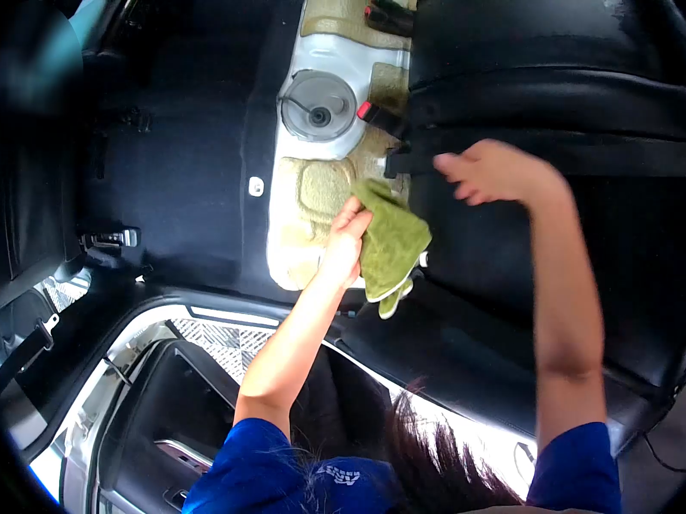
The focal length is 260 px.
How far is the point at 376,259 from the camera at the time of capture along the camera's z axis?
354 millimetres

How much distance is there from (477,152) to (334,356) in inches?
27.14

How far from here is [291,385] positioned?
341 millimetres

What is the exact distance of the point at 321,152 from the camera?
0.609 meters

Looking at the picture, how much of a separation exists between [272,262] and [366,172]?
0.358 m

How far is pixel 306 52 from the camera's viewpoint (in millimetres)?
502

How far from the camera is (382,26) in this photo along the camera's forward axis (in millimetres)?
513

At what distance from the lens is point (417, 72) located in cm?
44.5

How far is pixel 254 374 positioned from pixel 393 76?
2.356 ft

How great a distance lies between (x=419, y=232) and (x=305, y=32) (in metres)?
0.582

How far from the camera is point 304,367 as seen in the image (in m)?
0.351

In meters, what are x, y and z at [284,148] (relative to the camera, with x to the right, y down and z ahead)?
(-0.143, -0.254, 0.579)

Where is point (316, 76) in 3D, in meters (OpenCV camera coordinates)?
(-0.074, -0.438, 0.531)

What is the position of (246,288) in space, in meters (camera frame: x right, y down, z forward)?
(-0.298, 0.100, 0.776)

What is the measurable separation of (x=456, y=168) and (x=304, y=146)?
0.428m

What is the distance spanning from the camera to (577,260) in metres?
0.169

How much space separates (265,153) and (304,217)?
0.186m

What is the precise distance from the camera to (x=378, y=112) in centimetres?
61.2
